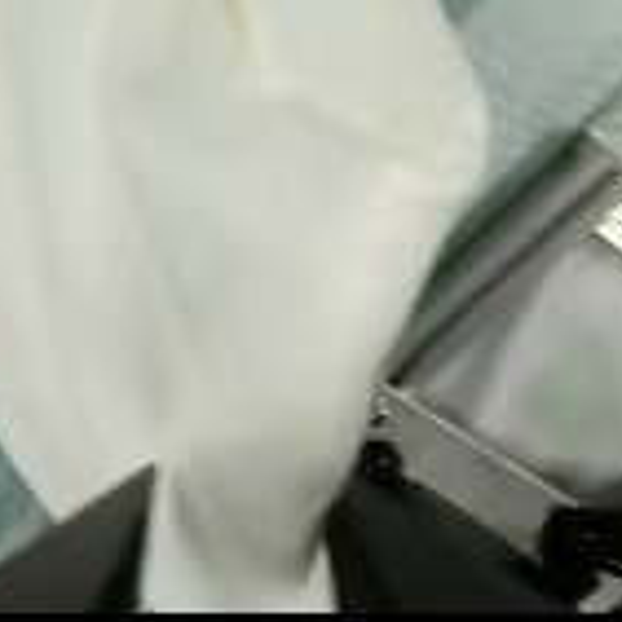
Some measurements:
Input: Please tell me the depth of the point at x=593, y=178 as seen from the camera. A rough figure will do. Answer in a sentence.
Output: The distance between the lens and the point at x=593, y=178 is 0.35 m.
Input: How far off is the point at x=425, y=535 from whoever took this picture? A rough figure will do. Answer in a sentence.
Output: Looking through the camera, the point at x=425, y=535 is about 0.16 m away.
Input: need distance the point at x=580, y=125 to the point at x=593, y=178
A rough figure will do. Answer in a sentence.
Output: The segment joining the point at x=580, y=125 and the point at x=593, y=178 has a length of 0.02 m.
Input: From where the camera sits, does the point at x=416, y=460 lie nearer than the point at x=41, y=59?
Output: no
